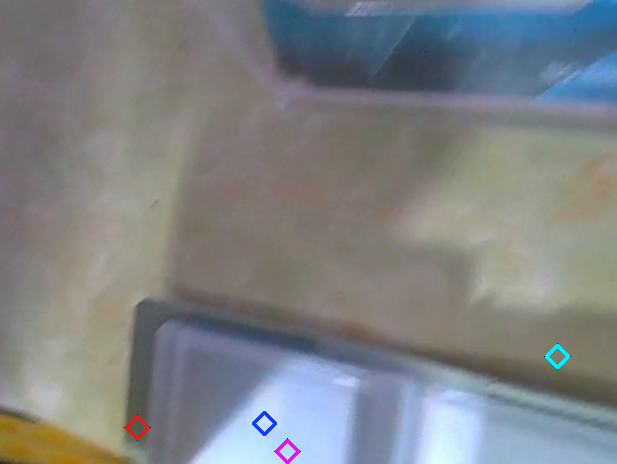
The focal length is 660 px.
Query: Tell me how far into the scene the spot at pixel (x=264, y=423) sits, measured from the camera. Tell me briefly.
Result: 165 millimeters or so.
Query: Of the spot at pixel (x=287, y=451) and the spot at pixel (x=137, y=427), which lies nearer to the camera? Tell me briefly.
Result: Going with the spot at pixel (x=287, y=451).
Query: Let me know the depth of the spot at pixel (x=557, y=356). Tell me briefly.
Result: Somewhere near 146 millimeters.
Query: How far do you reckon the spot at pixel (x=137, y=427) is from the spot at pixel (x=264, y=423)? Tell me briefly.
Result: Best guess: 55 millimeters.
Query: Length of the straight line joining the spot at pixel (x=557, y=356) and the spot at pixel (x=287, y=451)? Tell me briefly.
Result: Best guess: 67 millimeters.
